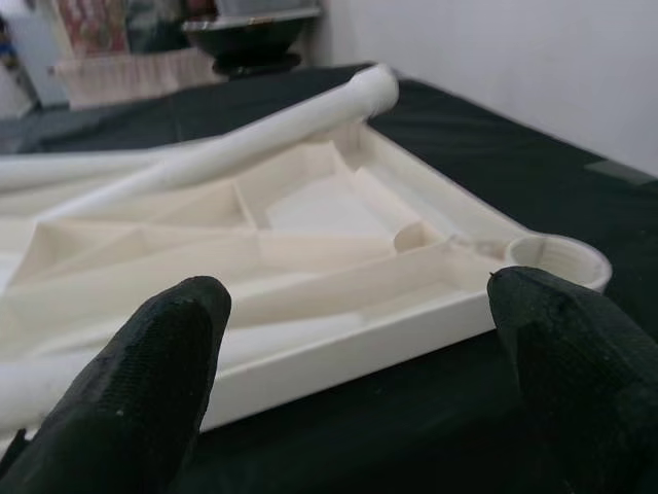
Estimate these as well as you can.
Query: closer to camera: the round socket at <555, 257> or the point at <55, 283>?
(A) the round socket at <555, 257>
(B) the point at <55, 283>
Result: A
Query: In three-dimensional space, how far apart are the point at <185, 385> and the point at <385, 456>?
(A) 5 cm
(B) 15 cm
(C) 9 cm
Result: B
Query: i need the depth for the point at <385, 456>
(A) 20 cm
(B) 10 cm
(C) 39 cm
(D) 5 cm
Result: A
Query: I'd like the distance from the camera to the point at <185, 385>.
(A) 7 cm
(B) 2 cm
(C) 4 cm
(D) 1 cm
Result: A
Query: i need the depth for the point at <115, 74>
(A) 270 cm
(B) 132 cm
(C) 65 cm
Result: B
